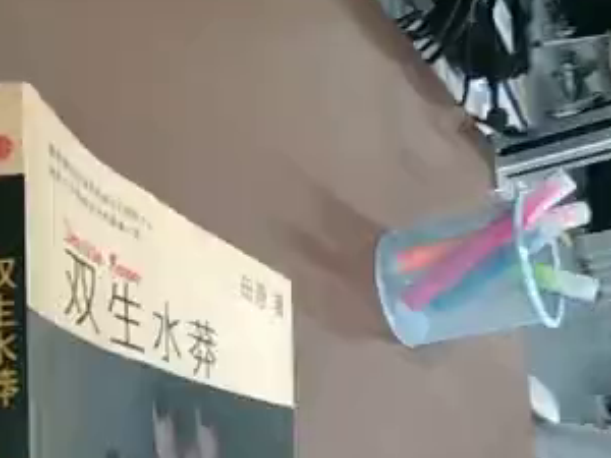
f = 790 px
**What depth does the camera see the spot at pixel (381, 324) at in m? Answer in a sentence.**
Measured from the camera, the spot at pixel (381, 324) is 0.518 m away.

**Estimate the distance that separates the spot at pixel (434, 68) and the spot at pixel (381, 324). Answer in m. Answer in a sentence.**
Measured point to point, the spot at pixel (434, 68) and the spot at pixel (381, 324) are 0.312 m apart.

**How much distance separates the camera from the spot at pixel (216, 420) in m? Answer in a sentence.**
Relative to the camera, the spot at pixel (216, 420) sits at a depth of 0.234 m.

**I'd like the distance from the camera to the spot at pixel (420, 375). Answer in m. Answer in a sentence.**
The spot at pixel (420, 375) has a depth from the camera of 0.556 m.

